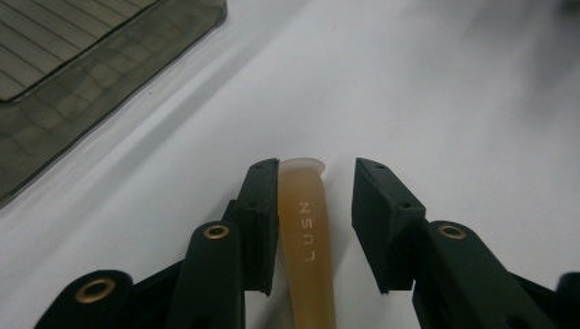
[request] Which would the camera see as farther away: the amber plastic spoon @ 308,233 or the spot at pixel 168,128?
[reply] The spot at pixel 168,128 is deeper.
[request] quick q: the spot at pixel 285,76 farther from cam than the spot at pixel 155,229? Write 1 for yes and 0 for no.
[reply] 1
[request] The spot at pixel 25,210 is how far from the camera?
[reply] 11.5 cm.
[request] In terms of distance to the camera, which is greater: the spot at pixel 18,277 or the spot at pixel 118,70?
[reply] That's the spot at pixel 118,70.
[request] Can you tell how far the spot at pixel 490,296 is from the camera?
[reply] Close to 5.1 cm.
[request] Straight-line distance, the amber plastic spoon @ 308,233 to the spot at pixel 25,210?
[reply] approx 11.1 cm
